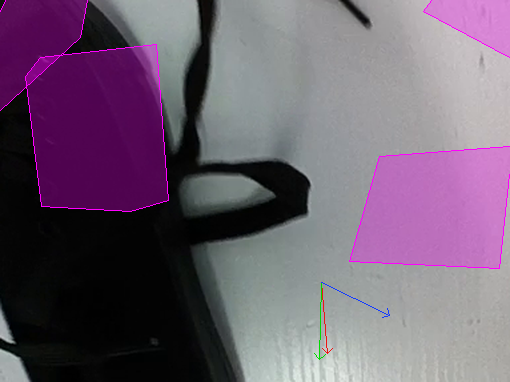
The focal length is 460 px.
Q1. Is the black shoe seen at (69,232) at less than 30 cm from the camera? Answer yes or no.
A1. yes

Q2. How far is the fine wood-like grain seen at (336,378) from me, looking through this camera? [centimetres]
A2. 17.3

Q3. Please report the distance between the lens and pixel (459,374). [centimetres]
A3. 16.4

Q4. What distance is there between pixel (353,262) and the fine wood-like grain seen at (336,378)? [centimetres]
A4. 4.8

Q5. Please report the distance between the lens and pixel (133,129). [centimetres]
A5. 16.3

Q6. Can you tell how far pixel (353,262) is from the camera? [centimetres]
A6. 17.3

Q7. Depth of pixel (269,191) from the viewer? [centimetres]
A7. 17.7

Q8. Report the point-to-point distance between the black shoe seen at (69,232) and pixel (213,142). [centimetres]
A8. 6.7

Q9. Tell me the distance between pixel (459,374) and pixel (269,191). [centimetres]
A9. 10.8

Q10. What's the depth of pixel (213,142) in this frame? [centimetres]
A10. 18.3

